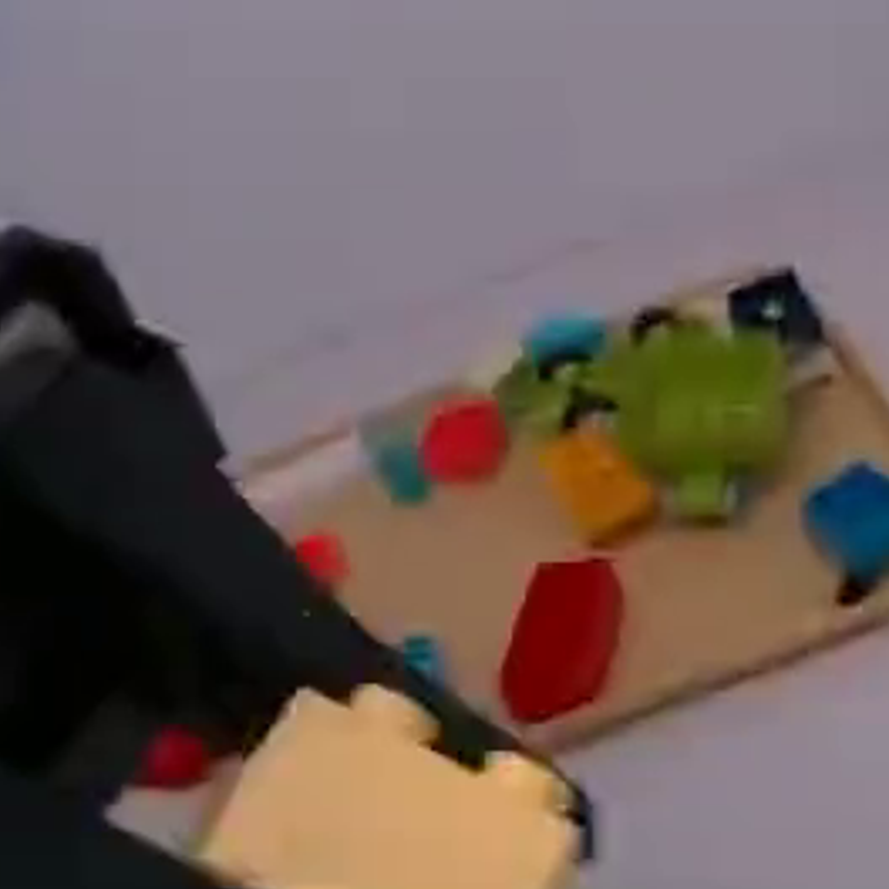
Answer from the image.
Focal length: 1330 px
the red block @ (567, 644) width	3.9 cm
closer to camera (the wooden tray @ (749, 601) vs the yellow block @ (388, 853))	The yellow block
